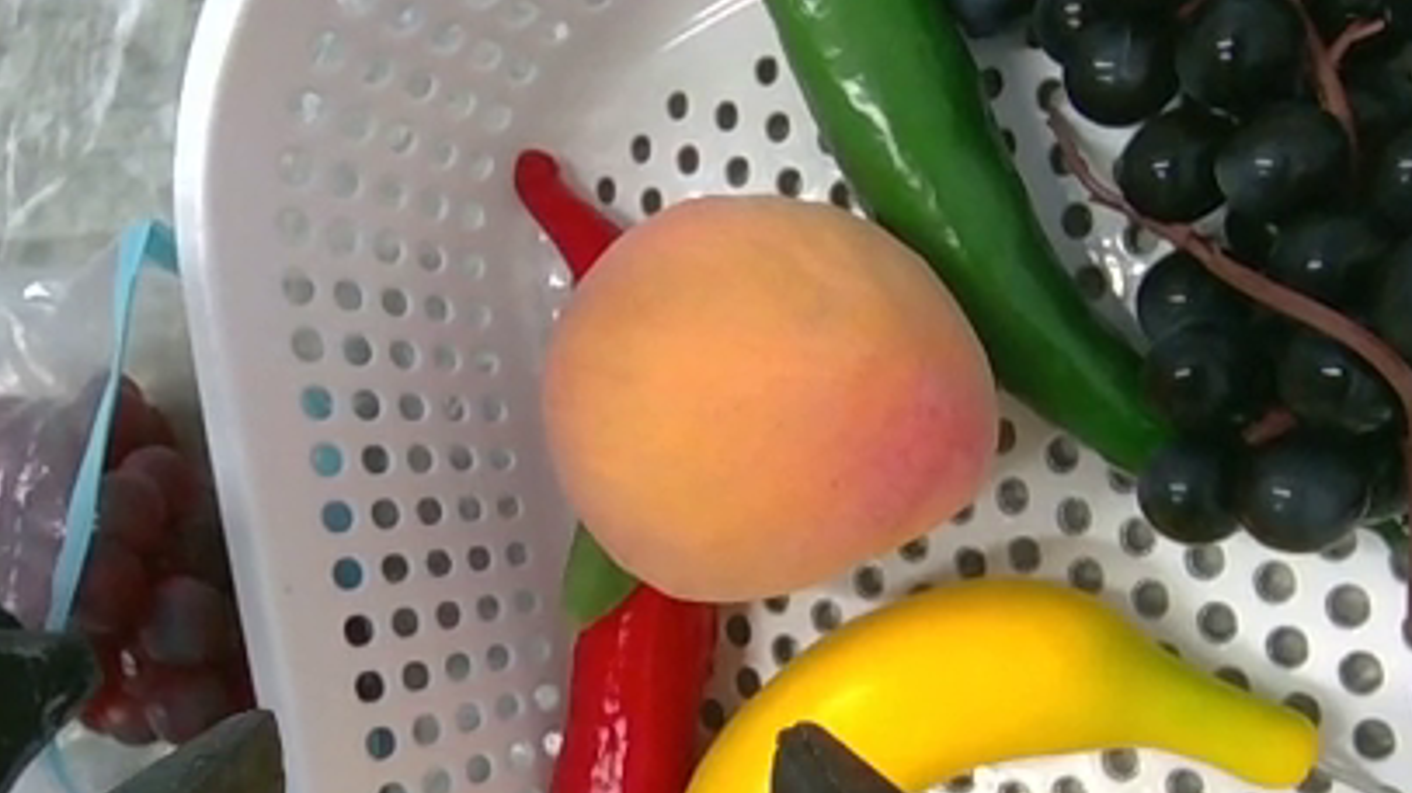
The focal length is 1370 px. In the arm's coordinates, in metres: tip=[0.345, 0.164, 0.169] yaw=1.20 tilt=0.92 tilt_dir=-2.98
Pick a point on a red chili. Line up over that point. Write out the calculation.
Red chili: at (645, 659)
Spot straight below the gripper: (913, 618)
Gap right in the image: about -0.057 m
Gap up in the image: about -0.014 m
Image right, in the arm's axes = (cos(yaw), sin(yaw)) = (cos(1.20), sin(1.20)) = (0.362, 0.932)
Image up, in the arm's axes = (-sin(yaw), cos(yaw)) = (-0.932, 0.362)
Move = gap right * image right + gap up * image up = -0.057 * (0.362, 0.932) + (-0.014) * (-0.932, 0.362) = (-0.008, -0.058) m
Goal = tip + move = (0.345, 0.164) + (-0.008, -0.058) = (0.337, 0.106) m
Length of the move = sqrt((-0.008)^2 + (-0.058)^2) = 0.059 m
Already lined up (within 0.02 m)? 0.059 >= 0.02, so no
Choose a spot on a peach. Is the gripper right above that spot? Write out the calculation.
Peach: at (766, 377)
Spot straight below the gripper: (913, 618)
Gap right in the image: about -0.009 m
Gap up in the image: about 0.042 m
Image right, in the arm's axes = (cos(yaw), sin(yaw)) = (cos(1.20), sin(1.20)) = (0.362, 0.932)
Image up, in the arm's axes = (-sin(yaw), cos(yaw)) = (-0.932, 0.362)
Move = gap right * image right + gap up * image up = -0.009 * (0.362, 0.932) + 0.042 * (-0.932, 0.362) = (-0.042, 0.007) m
Goal = tip + move = (0.345, 0.164) + (-0.042, 0.007) = (0.303, 0.171) m
Length of the move = sqrt((-0.042)^2 + 0.007^2) = 0.043 m
Lined up (within 0.02 m)? 0.043 >= 0.02, so no
